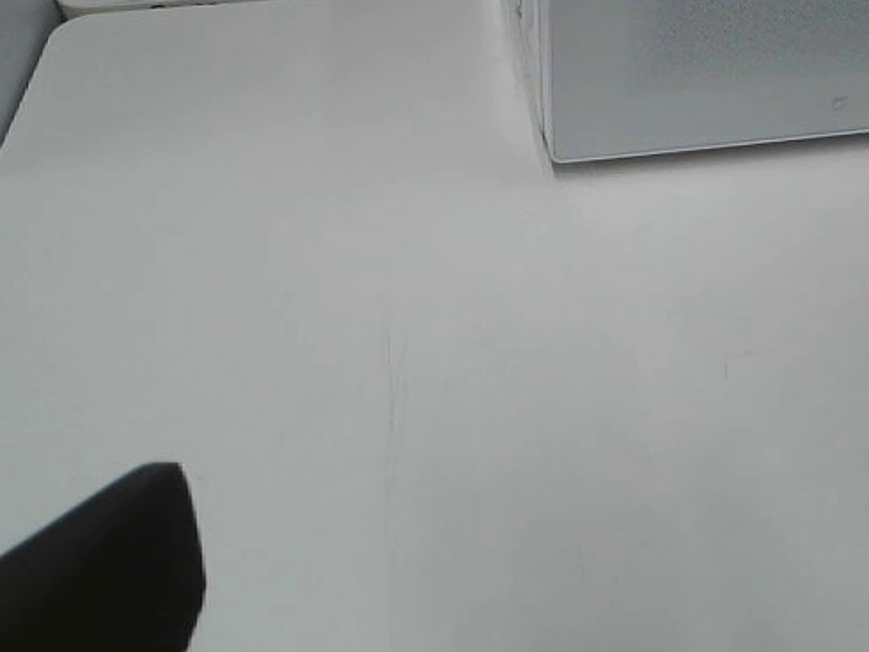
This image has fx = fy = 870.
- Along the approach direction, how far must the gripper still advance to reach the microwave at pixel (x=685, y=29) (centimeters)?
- 38.8 cm
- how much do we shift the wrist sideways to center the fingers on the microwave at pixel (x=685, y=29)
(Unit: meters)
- Right by 0.078 m
